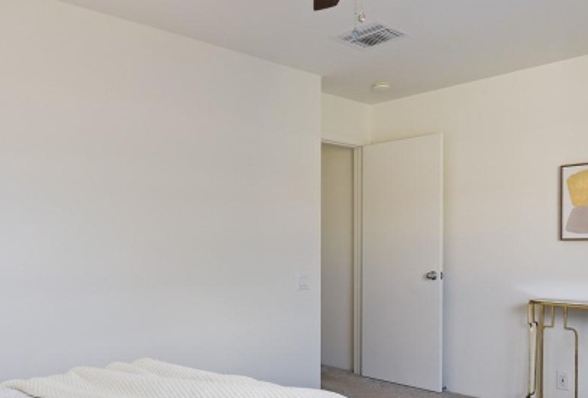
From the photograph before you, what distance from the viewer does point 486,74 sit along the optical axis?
484cm

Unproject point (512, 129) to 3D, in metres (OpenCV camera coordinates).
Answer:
(1.57, -0.50, 4.78)

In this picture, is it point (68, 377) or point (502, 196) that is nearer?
point (68, 377)

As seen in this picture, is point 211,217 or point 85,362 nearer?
point 85,362

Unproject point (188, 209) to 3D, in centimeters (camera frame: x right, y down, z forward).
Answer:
(-68, 7, 373)

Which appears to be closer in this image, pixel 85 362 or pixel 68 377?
pixel 68 377

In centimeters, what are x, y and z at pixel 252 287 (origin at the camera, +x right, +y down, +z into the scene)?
(-30, 62, 408)

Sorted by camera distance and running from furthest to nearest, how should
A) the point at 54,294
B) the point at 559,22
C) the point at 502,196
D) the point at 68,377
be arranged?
the point at 502,196 > the point at 559,22 > the point at 54,294 > the point at 68,377

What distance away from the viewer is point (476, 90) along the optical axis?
16.4 feet

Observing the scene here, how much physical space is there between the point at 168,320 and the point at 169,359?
24 centimetres

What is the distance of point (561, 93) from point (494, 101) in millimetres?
469

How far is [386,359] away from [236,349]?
1.79 m

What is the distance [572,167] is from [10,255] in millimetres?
3700

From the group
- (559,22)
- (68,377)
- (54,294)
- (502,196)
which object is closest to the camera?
(68,377)

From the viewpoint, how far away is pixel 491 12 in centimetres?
363

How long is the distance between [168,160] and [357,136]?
235 cm

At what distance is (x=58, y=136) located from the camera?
3111 millimetres

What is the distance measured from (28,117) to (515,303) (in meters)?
3.64

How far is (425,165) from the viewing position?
5.11 metres

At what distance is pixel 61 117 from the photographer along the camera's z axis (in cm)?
313

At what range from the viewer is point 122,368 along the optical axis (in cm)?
217

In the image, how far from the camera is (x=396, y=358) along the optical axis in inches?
203

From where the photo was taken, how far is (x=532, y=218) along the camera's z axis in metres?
4.62
